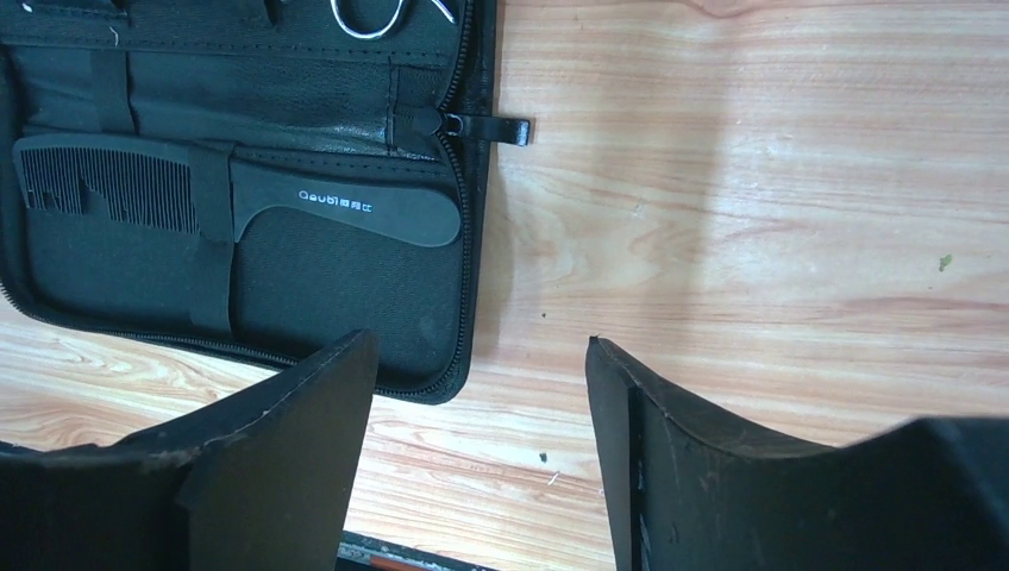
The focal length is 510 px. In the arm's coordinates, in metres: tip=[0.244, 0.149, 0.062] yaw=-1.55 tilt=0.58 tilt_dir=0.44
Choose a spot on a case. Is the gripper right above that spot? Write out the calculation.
Case: pixel (246, 151)
Where the gripper would land: (519, 285)
Gap right in the image ≈ -0.103 m
Gap up in the image ≈ 0.049 m
Image right, in the arm's axes = (cos(yaw), sin(yaw)) = (cos(-1.55), sin(-1.55)) = (0.021, -1.000)
Image up, in the arm's axes = (-sin(yaw), cos(yaw)) = (1.000, 0.021)
Move = gap right * image right + gap up * image up = -0.103 * (0.021, -1.000) + 0.049 * (1.000, 0.021) = (0.047, 0.104) m
Target = tip + move = (0.244, 0.149) + (0.047, 0.104) = (0.291, 0.253) m
Distance to move = sqrt(0.047^2 + 0.104^2) = 0.114 m
Lined up (within 0.02 m)? 0.114 >= 0.02, so no
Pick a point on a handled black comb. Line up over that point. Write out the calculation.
Handled black comb: pixel (71, 165)
Where the gripper would land: (519, 285)
Gap right in the image ≈ -0.193 m
Gap up in the image ≈ 0.043 m
Image right, in the arm's axes = (cos(yaw), sin(yaw)) = (cos(-1.55), sin(-1.55)) = (0.021, -1.000)
Image up, in the arm's axes = (-sin(yaw), cos(yaw)) = (1.000, 0.021)
Move = gap right * image right + gap up * image up = -0.193 * (0.021, -1.000) + 0.043 * (1.000, 0.021) = (0.039, 0.194) m
Target = tip + move = (0.244, 0.149) + (0.039, 0.194) = (0.283, 0.343) m
Distance to move = sqrt(0.039^2 + 0.194^2) = 0.198 m
Already lined up (within 0.02 m)? 0.198 >= 0.02, so no
